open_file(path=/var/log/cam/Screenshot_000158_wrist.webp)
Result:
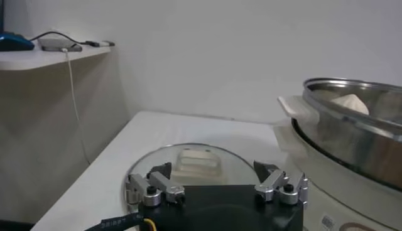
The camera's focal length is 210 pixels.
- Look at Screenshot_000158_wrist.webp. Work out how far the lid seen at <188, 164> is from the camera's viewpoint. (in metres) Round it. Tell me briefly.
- 0.42 meters, roughly.
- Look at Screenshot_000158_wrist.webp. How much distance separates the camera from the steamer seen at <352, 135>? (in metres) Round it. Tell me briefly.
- Its depth is about 0.25 meters.
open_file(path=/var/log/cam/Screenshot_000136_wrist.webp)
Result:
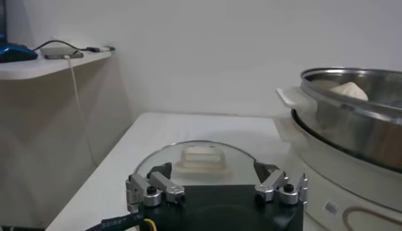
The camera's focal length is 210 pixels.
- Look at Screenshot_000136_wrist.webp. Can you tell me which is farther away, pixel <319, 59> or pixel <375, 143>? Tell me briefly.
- Pixel <319, 59>, by depth.
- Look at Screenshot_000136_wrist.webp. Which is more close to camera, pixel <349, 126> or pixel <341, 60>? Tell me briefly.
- Pixel <349, 126> is closest.
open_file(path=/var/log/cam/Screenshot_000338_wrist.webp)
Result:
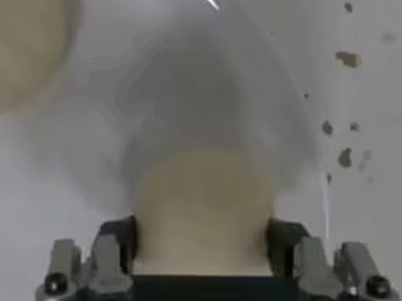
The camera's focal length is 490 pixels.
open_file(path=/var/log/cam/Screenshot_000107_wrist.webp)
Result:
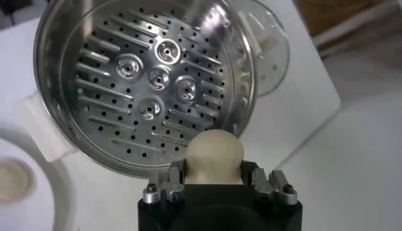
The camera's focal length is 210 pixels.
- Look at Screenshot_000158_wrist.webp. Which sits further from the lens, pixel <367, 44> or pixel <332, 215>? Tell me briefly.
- Pixel <367, 44> is more distant.
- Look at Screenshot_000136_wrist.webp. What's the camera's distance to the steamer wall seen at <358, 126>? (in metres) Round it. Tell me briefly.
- About 0.25 meters from the camera.
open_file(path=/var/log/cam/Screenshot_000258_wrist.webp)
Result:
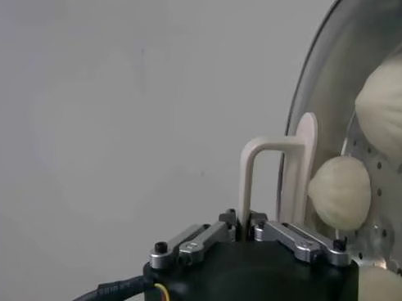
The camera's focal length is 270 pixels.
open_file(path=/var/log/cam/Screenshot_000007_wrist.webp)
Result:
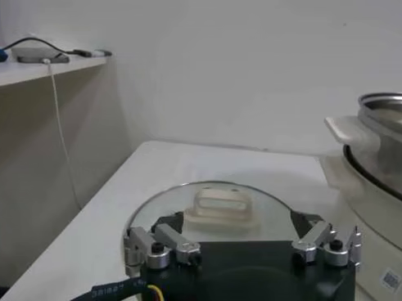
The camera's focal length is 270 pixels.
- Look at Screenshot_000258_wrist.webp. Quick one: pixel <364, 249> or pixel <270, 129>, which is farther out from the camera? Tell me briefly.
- Pixel <270, 129> sits farther back.
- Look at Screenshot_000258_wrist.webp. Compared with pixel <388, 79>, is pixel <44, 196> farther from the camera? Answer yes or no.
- Yes
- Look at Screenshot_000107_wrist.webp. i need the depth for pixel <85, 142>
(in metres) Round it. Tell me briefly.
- 0.29 meters, roughly.
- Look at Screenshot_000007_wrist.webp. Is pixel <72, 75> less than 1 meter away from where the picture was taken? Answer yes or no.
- Yes
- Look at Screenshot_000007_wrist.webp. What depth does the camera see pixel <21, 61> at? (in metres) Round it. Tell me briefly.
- Estimated at 0.51 meters.
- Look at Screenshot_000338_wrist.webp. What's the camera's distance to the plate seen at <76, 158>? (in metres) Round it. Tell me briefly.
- 0.23 meters, roughly.
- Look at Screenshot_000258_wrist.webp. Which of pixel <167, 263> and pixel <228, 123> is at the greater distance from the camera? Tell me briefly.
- Pixel <228, 123> is more distant.
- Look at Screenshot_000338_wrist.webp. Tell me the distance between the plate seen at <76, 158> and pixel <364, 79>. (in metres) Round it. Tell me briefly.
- 0.17 meters
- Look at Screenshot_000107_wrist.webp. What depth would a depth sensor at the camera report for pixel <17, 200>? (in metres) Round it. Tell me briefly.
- About 0.38 meters.
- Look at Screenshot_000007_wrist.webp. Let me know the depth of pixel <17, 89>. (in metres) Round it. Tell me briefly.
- Roughly 0.77 meters.
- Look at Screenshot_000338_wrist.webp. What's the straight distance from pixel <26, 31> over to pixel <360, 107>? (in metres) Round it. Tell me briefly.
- roughly 0.18 meters
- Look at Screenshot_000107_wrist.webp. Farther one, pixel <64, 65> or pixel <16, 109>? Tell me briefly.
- Pixel <64, 65> is more distant.
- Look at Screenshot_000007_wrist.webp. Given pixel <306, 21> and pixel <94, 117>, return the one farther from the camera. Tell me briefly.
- Pixel <94, 117>, by depth.
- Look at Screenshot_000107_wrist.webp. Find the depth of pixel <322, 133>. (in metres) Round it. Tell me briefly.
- 0.64 meters from the camera.
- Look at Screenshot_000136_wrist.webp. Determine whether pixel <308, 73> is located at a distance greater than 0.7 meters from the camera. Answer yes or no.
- No
